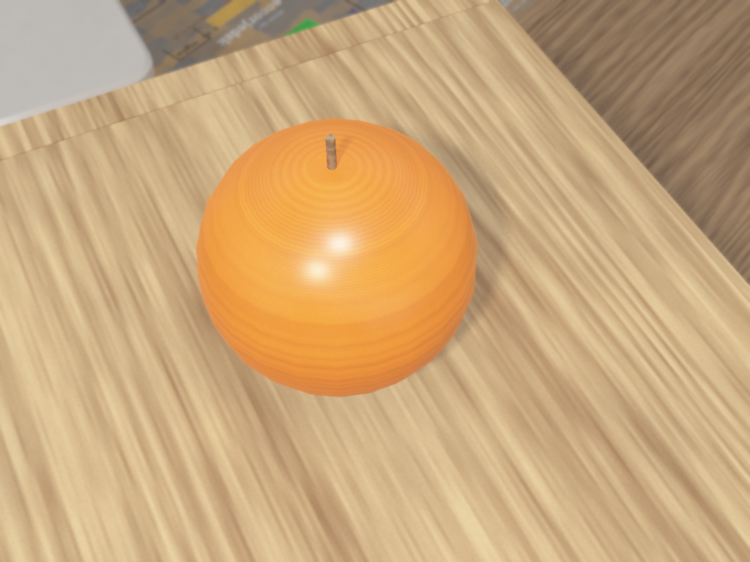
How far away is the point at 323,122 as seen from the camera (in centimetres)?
31.4

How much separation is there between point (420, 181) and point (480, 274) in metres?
0.07

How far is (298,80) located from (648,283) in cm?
14.7

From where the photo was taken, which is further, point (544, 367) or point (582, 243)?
point (582, 243)

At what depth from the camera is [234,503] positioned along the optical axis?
0.32 meters

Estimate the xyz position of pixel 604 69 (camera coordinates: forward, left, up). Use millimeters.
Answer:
(768, -150, 138)

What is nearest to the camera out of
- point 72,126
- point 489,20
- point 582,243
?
point 582,243

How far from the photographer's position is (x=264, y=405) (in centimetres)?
33.6

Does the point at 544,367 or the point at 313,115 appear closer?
the point at 544,367

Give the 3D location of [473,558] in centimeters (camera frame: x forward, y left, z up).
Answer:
(30.5, -2.6, -7.2)

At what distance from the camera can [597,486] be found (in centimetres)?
31.8

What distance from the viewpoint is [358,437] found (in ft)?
1.08

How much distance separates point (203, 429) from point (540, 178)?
0.463 feet

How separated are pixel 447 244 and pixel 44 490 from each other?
0.13 m

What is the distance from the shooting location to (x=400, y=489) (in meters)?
0.32

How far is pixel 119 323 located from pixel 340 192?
0.328 feet

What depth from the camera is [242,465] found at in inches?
12.74

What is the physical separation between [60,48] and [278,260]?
1160mm

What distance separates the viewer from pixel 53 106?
1.31m

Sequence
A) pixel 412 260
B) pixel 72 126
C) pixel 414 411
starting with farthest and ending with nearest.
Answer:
pixel 72 126 → pixel 414 411 → pixel 412 260

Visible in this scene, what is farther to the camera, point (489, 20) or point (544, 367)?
point (489, 20)

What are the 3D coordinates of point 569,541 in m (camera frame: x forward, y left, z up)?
(0.308, -0.051, -0.068)

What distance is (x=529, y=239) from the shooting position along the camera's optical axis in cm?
37.4
